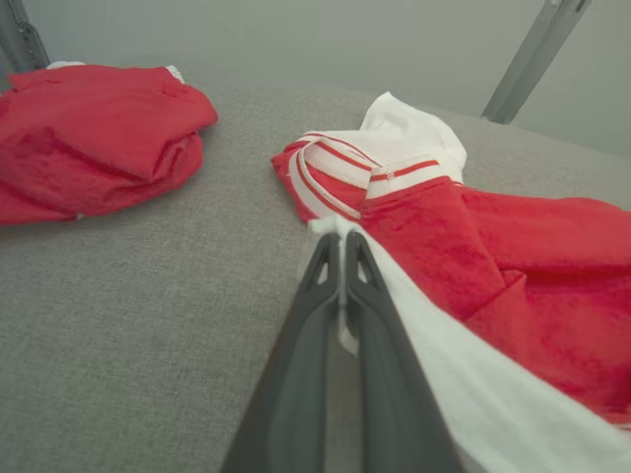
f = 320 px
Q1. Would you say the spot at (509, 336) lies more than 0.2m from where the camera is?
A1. nope

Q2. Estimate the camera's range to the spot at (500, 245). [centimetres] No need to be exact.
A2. 19cm.

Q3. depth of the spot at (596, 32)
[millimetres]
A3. Depth: 526mm.

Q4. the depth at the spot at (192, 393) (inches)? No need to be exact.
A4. Somewhere near 6in.

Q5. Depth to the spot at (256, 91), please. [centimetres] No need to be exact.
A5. About 33cm from the camera.

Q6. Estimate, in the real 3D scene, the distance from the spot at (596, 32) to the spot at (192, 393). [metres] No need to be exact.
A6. 0.81m

